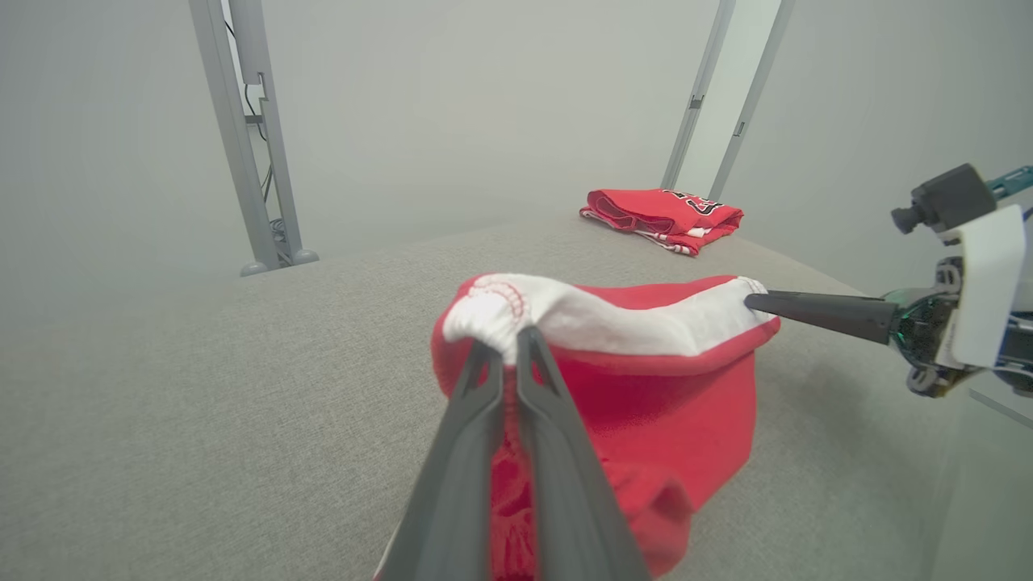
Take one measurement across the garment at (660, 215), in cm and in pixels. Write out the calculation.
Real size ≈ 20.6 cm
Edge pixels: (588, 194), (723, 235)
Apparent size = √((723 - 588)² + (235 - 194)²) = 141 px
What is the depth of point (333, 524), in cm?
18.3
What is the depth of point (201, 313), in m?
0.302
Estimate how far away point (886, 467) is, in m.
0.268
